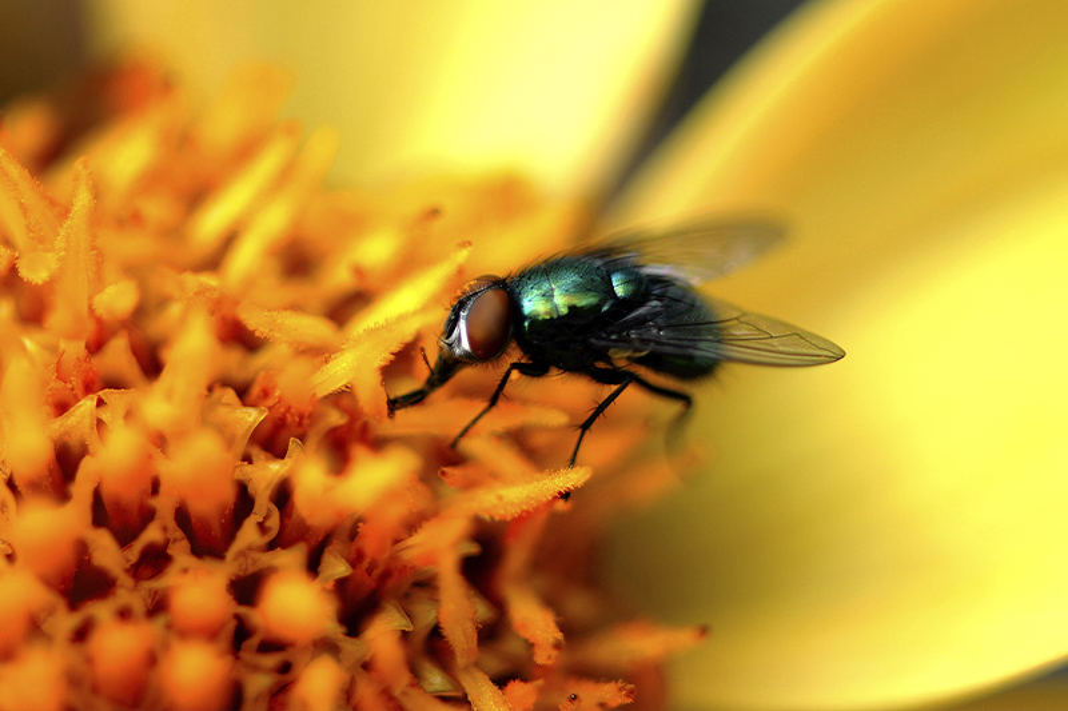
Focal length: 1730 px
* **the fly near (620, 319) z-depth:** 0.040 m.
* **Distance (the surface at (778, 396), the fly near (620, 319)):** 0.009 m.
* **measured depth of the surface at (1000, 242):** 0.045 m.
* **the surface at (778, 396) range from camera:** 0.047 m.
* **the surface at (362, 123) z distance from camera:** 0.052 m.
